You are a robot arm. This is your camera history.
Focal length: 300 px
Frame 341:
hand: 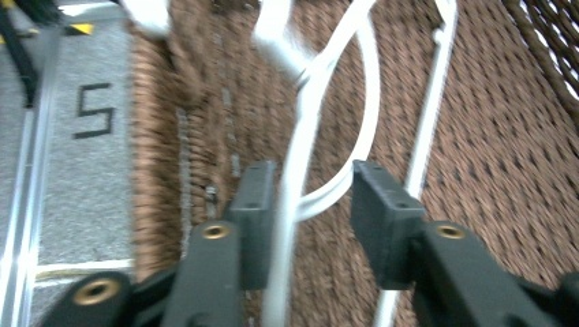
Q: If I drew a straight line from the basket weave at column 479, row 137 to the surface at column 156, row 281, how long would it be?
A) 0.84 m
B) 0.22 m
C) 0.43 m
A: B) 0.22 m
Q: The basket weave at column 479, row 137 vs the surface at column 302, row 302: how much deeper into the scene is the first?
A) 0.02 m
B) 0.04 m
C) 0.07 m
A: B) 0.04 m
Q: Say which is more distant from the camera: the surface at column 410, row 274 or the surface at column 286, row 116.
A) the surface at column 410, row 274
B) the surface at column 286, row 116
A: B) the surface at column 286, row 116
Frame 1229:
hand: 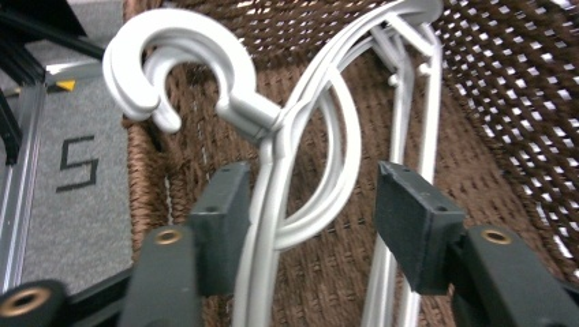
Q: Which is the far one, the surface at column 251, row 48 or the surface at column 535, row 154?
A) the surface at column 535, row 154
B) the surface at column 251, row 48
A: B) the surface at column 251, row 48
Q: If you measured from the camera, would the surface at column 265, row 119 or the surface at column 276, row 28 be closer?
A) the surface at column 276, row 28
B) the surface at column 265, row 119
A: B) the surface at column 265, row 119
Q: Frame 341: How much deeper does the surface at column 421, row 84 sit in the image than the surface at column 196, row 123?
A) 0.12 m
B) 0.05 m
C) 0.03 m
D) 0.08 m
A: D) 0.08 m
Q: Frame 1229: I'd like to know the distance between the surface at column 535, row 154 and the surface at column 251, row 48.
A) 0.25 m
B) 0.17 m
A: A) 0.25 m
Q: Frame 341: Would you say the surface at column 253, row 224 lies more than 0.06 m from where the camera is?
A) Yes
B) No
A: A) Yes
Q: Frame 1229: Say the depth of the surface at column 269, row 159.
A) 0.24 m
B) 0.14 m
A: B) 0.14 m
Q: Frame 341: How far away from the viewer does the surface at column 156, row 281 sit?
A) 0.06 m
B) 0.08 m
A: A) 0.06 m
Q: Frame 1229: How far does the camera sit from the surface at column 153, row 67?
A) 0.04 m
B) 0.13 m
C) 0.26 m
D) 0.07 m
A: B) 0.13 m
